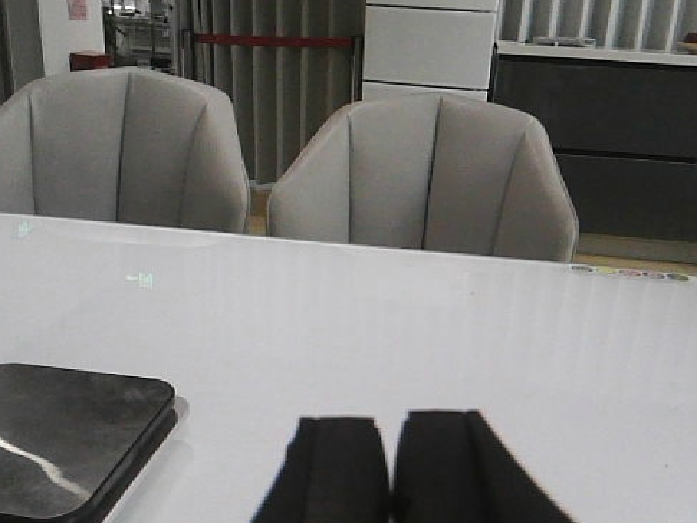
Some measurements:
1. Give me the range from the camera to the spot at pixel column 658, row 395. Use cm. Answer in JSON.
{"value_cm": 56.9}
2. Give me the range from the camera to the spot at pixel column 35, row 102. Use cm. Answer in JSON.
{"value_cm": 121.5}
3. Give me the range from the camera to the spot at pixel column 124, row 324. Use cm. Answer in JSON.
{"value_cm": 65.4}
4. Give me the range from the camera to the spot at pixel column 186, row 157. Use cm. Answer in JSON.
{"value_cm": 119.4}
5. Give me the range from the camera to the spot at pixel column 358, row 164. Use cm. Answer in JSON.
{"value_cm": 118.0}
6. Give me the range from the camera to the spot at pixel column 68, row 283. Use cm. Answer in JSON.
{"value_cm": 74.0}
